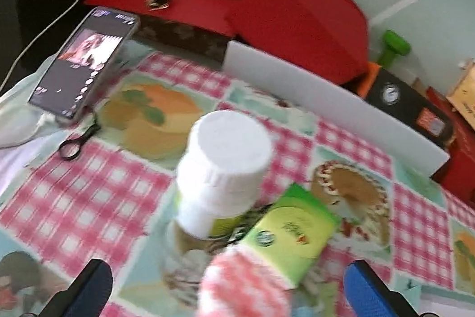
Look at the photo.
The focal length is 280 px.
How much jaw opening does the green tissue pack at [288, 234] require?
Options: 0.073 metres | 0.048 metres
0.048 metres
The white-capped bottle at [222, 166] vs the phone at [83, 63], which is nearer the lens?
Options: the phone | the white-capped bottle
the white-capped bottle
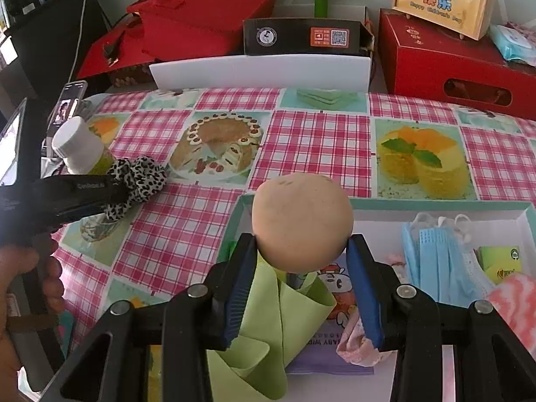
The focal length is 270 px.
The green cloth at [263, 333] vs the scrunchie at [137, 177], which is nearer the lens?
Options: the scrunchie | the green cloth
the green cloth
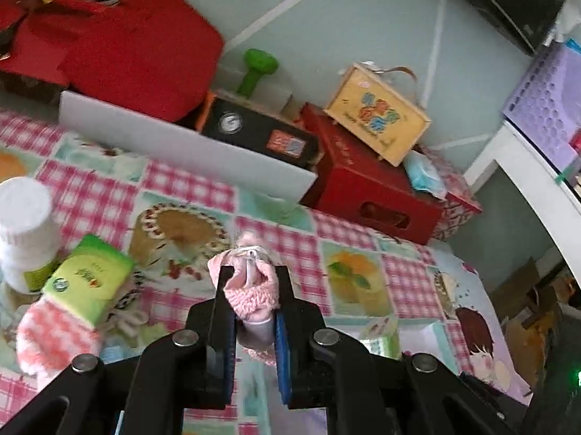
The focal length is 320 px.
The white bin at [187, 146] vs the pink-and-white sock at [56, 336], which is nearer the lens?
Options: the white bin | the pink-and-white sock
the pink-and-white sock
